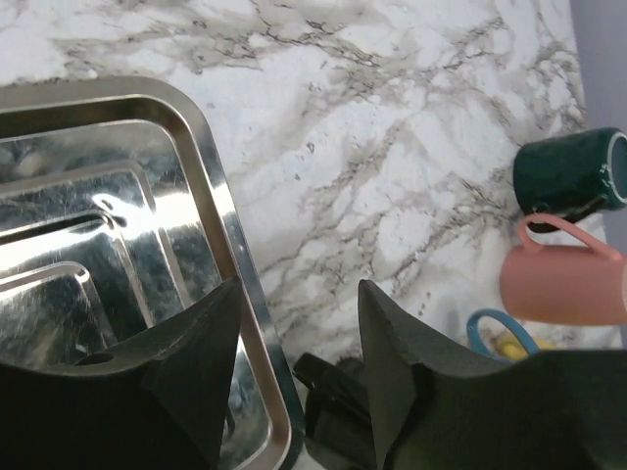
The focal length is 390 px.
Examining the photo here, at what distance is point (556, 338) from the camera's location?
0.460 meters

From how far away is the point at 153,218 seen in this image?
0.711 ft

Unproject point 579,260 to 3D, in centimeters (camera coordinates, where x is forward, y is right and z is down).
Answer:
(35.2, 24.3, 2.0)

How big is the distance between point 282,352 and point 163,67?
189 mm

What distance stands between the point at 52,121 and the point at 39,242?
60 mm

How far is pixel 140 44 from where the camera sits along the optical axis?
21.7 centimetres

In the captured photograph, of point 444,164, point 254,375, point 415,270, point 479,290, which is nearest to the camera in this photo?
point 254,375

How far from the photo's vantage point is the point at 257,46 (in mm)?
257

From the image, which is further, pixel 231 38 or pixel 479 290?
pixel 479 290

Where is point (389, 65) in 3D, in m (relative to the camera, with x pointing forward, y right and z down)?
(0.322, 0.061, -0.147)

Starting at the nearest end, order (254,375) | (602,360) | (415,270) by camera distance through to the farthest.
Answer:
(602,360)
(254,375)
(415,270)

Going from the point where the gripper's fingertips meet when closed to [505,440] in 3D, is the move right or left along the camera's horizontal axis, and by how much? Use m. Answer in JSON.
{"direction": "right", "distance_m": 0.027}

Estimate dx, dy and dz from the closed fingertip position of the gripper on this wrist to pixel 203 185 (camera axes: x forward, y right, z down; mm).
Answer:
(77, -60, -51)

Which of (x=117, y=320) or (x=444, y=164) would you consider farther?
(x=444, y=164)

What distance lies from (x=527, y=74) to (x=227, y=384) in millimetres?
482

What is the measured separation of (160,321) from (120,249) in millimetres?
46

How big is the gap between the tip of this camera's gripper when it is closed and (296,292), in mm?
120

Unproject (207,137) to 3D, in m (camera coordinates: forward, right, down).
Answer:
(0.225, -0.064, -0.060)

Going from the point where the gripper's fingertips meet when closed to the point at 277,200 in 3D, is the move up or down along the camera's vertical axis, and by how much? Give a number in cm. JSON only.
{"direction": "up", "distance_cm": 4.6}

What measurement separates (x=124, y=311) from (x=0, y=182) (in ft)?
0.280

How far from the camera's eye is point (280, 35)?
26.7 centimetres

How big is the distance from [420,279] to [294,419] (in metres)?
0.158

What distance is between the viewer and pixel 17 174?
0.184 meters

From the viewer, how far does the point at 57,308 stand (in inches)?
7.53

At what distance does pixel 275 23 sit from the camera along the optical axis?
0.265m

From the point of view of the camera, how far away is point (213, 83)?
0.239m

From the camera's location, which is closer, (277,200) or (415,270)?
(277,200)
